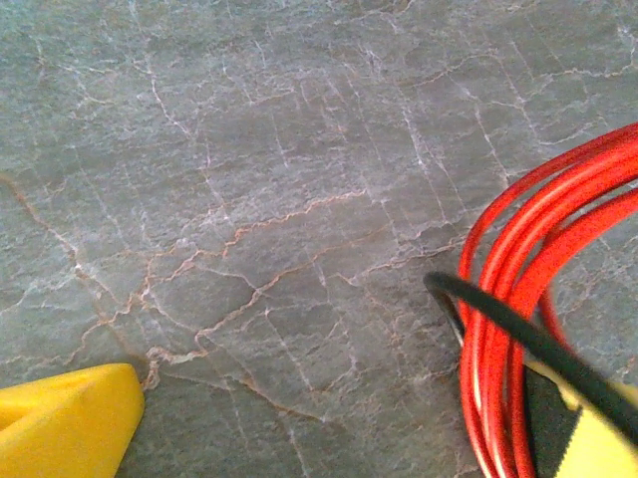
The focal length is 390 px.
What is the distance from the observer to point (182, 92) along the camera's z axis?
0.106m

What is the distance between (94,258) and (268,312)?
4.6 cm

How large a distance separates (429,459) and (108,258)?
96mm

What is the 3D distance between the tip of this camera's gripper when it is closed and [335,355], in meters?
0.009

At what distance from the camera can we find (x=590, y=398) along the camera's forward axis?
2.74 inches

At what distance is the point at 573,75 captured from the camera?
0.118 meters

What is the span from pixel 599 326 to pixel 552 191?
0.151 feet

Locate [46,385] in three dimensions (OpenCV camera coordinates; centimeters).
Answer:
(-5.6, 3.0, 8.0)

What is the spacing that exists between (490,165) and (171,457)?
0.113m

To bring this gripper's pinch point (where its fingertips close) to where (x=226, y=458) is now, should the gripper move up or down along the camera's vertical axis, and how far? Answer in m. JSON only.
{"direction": "down", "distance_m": 0.018}

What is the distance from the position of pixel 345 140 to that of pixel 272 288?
0.045 meters

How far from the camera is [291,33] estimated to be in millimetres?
111

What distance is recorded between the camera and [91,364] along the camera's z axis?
0.094 metres

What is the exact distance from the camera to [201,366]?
0.316 feet

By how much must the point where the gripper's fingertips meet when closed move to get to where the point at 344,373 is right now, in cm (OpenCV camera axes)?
(0.6, -0.1, 0.6)

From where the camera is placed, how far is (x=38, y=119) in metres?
0.101

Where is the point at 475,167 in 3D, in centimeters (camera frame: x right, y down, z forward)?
(4.6, -2.0, 11.1)

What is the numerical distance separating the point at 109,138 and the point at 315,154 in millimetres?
54

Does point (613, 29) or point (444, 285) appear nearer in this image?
point (444, 285)

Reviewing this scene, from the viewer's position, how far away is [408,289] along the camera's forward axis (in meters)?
0.104

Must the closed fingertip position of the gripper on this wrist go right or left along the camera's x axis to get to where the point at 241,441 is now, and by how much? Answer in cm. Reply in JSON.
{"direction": "left", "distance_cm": 1.9}

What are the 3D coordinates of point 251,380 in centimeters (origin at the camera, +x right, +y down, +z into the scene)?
(-1.6, 3.5, 9.7)

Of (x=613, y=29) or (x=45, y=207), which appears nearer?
(x=45, y=207)

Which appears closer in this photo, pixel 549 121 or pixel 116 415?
pixel 116 415

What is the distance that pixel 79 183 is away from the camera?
0.327 feet
